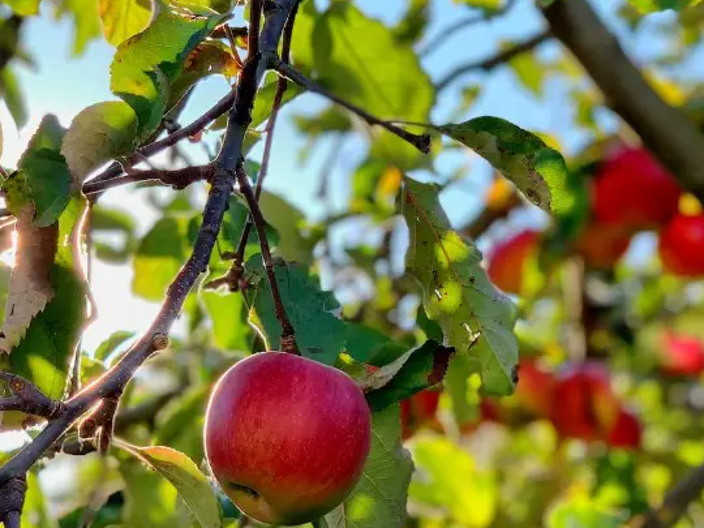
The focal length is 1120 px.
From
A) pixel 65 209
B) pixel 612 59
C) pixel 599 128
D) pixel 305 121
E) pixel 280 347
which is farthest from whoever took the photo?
pixel 599 128

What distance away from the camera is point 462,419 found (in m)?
1.62

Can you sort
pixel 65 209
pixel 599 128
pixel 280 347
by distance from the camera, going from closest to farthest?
pixel 65 209 → pixel 280 347 → pixel 599 128

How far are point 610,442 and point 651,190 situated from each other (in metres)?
0.67

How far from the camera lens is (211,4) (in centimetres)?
117

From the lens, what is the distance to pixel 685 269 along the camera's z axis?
2.96 metres

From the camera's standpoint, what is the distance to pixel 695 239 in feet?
9.55

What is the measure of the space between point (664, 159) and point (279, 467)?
59.9 inches

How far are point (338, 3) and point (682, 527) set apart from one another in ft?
6.84

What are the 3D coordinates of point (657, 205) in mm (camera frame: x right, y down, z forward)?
(724, -138, 2667)

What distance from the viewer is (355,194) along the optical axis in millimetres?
2316

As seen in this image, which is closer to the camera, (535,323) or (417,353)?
(417,353)

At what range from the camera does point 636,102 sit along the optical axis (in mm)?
2093

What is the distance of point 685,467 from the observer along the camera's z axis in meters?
3.13

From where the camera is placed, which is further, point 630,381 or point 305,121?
point 630,381

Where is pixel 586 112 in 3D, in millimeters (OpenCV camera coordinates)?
(639, -412, 3082)

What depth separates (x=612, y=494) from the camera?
2.86 m

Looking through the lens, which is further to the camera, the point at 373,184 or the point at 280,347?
the point at 373,184

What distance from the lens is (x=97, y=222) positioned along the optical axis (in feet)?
6.84

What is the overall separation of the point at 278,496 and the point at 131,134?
27 cm

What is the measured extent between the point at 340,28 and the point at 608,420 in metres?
1.48

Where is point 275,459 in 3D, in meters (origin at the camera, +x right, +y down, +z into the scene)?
(-0.06, 0.14, 0.80)

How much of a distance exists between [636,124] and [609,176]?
0.56 m
